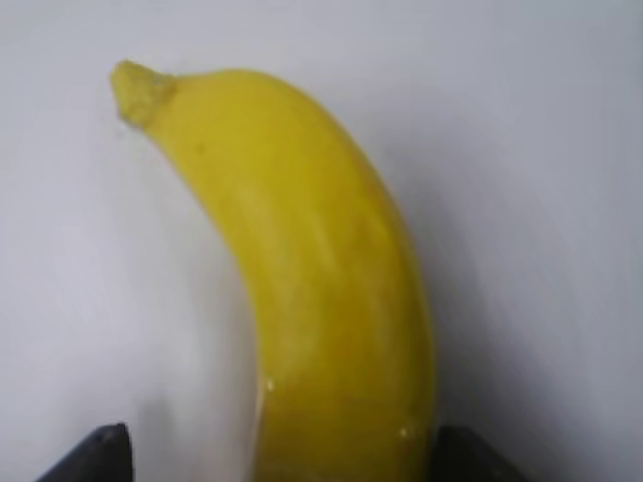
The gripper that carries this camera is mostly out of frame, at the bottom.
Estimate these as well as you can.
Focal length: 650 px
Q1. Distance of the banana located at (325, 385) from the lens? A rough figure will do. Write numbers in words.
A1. Eleven centimetres.

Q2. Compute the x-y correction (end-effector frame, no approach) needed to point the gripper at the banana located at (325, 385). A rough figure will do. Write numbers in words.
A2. Right by one centimetre and up by two centimetres.

